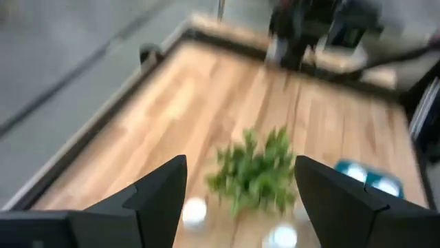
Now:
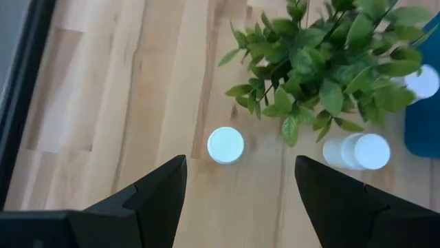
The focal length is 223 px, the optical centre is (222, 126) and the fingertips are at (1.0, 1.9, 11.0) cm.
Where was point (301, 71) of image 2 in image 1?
[243, 171]
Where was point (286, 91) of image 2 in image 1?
[236, 184]
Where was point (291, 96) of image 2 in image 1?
[239, 188]
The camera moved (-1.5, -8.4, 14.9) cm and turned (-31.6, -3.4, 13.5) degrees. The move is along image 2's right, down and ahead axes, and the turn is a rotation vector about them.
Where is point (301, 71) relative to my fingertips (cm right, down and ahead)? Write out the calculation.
Match in image 1: (243, 171)
Lens distortion: small
Corrected for the turn = (243, 171) rotated by (31.6, 3.4, -13.5) degrees = (253, 37)
Shift in x = 253 - 301 = -48 px
Pixels from centre = 253 - 222 = 31 px
Depth = (focal length * move right - pixels from centre * move ahead) / shift = (223 * (-1.5) - 31 * 14.9) / (-48) = (-334.5 - 461.9) / (-48) = -796.4 / (-48) = 16.6 cm
Right of the camera = (x - centre x) * depth / focal length = (301 - 222) * 16.6 / 223 = 5.9 cm
Down from the camera = (y - centre y) * depth / focal length = (71 - 126) * 16.6 / 223 = -4.1 cm
From the fingertips = (right, down, depth) - fingertips = (5.9, -4.1, 16.6) - (1.0, 1.9, 11.0) = (4.9, -6.0, 5.6) cm
Would closing now pinch that exact spot? no
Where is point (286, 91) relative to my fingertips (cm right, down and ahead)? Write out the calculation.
Match in image 1: (236, 184)
Lens distortion: small
Corrected for the turn = (236, 184) rotated by (31.6, 3.4, -13.5) degrees = (248, 52)
Shift in y = 52 - 91 = -39 px
Pixels from centre = 52 - 126 = -74 px
Depth = (focal length * move down - pixels from centre * move ahead) / shift = (223 * (-8.4) - (-74) * 14.9) / (-39) = (-1873.2 - (-1102.6)) / (-39) = -770.6 / (-39) = 19.8 cm
Right of the camera = (x - centre x) * depth / focal length = (286 - 222) * 19.8 / 223 = 5.7 cm
Down from the camera = (y - centre y) * depth / focal length = (91 - 126) * 19.8 / 223 = -3.1 cm
From the fingertips = (right, down, depth) - fingertips = (5.7, -3.1, 19.8) - (1.0, 1.9, 11.0) = (4.7, -5.0, 8.8) cm
Would closing now pinch that exact spot? no
